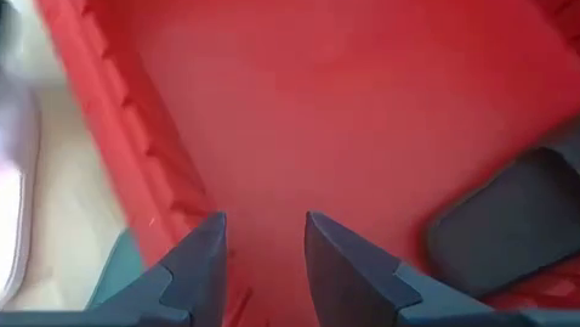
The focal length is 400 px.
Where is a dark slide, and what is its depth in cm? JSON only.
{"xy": [545, 214], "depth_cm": 33.1}
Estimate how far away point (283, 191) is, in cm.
38.2
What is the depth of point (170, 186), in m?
0.21
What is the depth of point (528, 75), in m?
0.39
